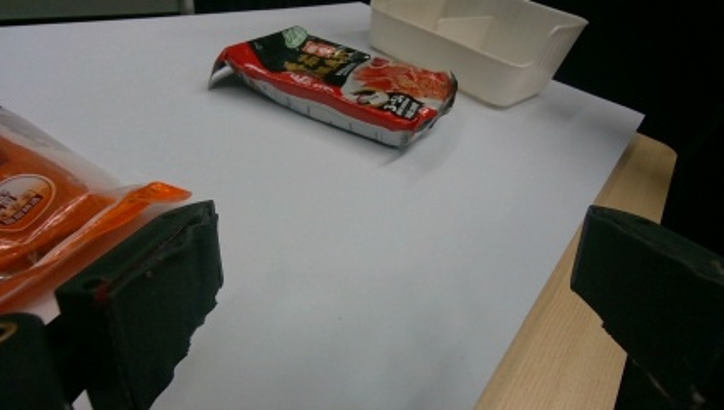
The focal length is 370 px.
<question>Of pixel (x=470, y=84) and pixel (x=258, y=344), which has the smaller depth?</question>
<answer>pixel (x=258, y=344)</answer>
<question>What's the z-distance of pixel (x=157, y=292) from the camera?</question>
<answer>6.5 centimeters</answer>
<question>Along the optical axis, what's the offset from pixel (x=472, y=390) to pixel (x=468, y=21)?</question>
<answer>29.0 centimeters</answer>
<question>Let me know the depth of pixel (x=354, y=178).</question>
<answer>26.0 centimeters</answer>
<question>How far off is pixel (x=472, y=390) from pixel (x=468, y=21)?</question>
<answer>42.8 centimeters</answer>
<question>What's the range from the camera to pixel (x=164, y=347)?</question>
<answer>6.8 centimeters</answer>
<question>How far is pixel (x=470, y=84) located from pixel (x=164, y=347)?</question>
<answer>41.2 centimeters</answer>
<question>If you measured straight from pixel (x=157, y=292) to pixel (x=258, y=344) with a ruler, what would you get?</question>
<answer>10.1 centimeters</answer>
